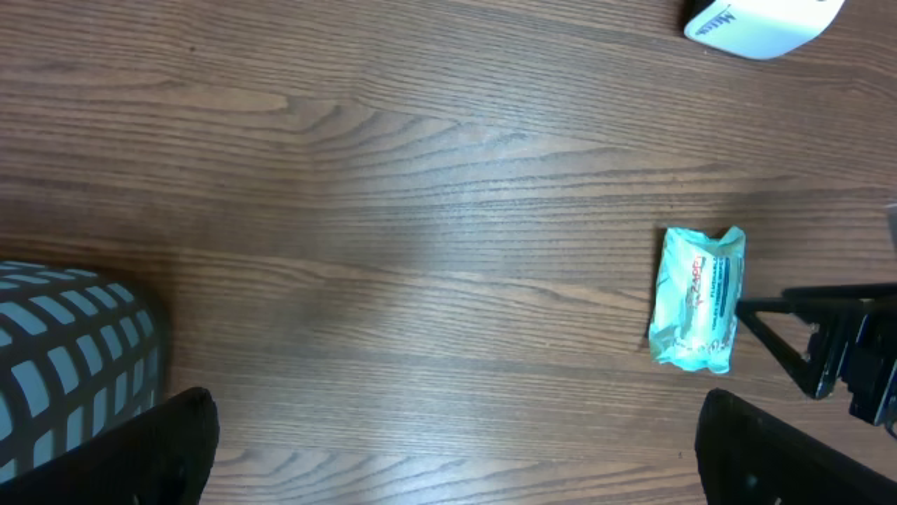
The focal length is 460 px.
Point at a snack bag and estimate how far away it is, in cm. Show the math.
Position in the image: (702, 261)
Edges: (687, 371), (704, 234)
Span in pixels = sqrt((704 - 687)^2 + (371 - 234)^2) = 138 px
Real span: about 12.0 cm
Depth = focal length * real span / span in pixels = 460 * 12.0 / 138 = 40.0 cm
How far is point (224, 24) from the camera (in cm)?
33.0
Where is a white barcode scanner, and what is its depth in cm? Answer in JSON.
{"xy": [758, 28], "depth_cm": 34.0}
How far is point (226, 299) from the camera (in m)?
0.355
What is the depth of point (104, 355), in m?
0.243
